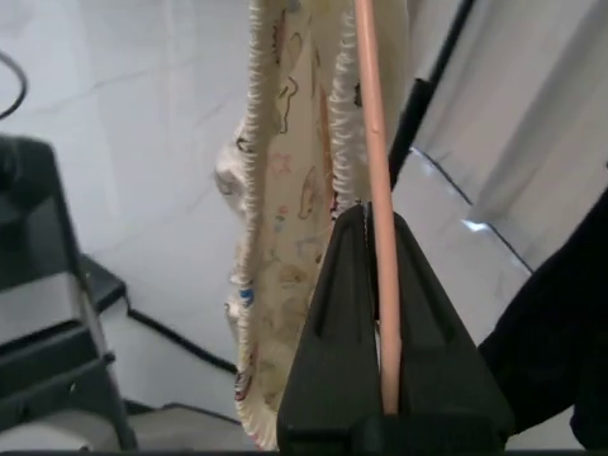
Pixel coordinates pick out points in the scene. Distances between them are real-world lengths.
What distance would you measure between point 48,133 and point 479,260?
1688 millimetres

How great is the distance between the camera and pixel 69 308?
35.6 centimetres

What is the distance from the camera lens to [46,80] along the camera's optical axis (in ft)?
5.968

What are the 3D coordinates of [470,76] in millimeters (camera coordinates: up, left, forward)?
(607, -669, 1592)

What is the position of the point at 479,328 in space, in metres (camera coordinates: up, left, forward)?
(-0.332, -0.579, 1.304)

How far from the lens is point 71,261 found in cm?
39.2

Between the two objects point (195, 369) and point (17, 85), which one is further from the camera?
point (17, 85)

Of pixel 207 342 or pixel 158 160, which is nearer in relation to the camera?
pixel 207 342

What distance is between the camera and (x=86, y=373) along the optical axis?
1.148 ft

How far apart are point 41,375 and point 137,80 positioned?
1855 mm

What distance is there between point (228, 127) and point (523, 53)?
1176mm

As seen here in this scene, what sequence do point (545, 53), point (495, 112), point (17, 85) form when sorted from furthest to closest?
point (17, 85) > point (495, 112) > point (545, 53)

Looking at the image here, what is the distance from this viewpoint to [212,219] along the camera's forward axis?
1.433m

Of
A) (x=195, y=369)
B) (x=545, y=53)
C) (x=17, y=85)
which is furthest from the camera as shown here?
(x=17, y=85)

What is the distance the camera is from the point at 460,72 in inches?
63.80

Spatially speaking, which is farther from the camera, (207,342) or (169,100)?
(169,100)

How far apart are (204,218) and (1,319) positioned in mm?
1090

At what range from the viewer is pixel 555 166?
134.3 centimetres

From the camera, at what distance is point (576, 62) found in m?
1.177

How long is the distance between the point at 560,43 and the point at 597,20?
0.122 metres

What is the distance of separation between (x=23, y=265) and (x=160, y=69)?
188.8cm

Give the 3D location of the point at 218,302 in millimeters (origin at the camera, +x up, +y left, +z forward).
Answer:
(-217, 247, 1217)

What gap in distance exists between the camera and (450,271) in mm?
1459
